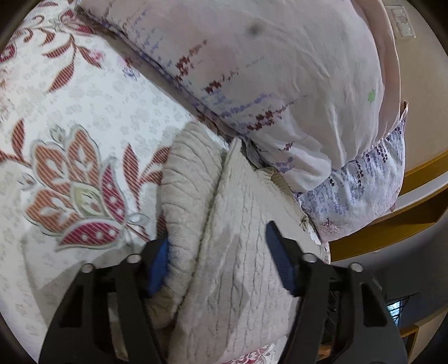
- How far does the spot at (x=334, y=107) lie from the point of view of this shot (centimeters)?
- 15.1 cm.
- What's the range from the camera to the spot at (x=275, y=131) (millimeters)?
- 188 mm.
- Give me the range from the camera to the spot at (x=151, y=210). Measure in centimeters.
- 11.2 cm.
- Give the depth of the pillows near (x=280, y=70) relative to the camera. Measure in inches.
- 4.9 in.
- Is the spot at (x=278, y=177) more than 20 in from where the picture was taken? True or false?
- False.
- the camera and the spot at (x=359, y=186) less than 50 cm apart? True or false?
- True.
